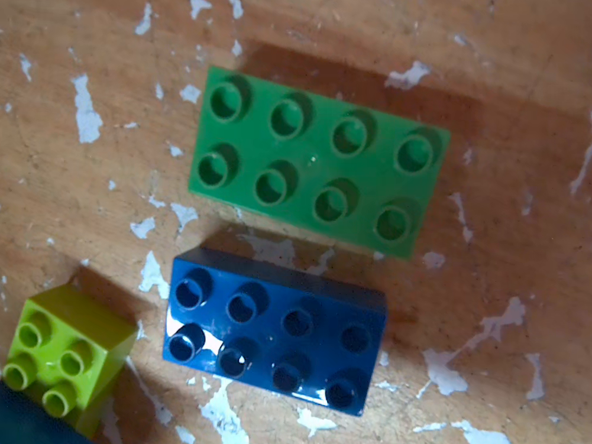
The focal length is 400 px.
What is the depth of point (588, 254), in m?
0.114
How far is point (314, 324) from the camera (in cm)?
11.1
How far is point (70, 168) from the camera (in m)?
0.138
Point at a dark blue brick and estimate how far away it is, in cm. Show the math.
Pixel: (272, 333)
Edge pixels: (168, 303), (376, 356)
Size in the image = sqrt((376 - 168)**2 + (356 - 303)**2) = 215 px
Actual size ~ 6.2 cm
Distance from the camera = focal length * actual size / size in the image = 400 * 6.2 / 215 = 11.5 cm
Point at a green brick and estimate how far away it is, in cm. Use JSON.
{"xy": [320, 162], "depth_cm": 10.2}
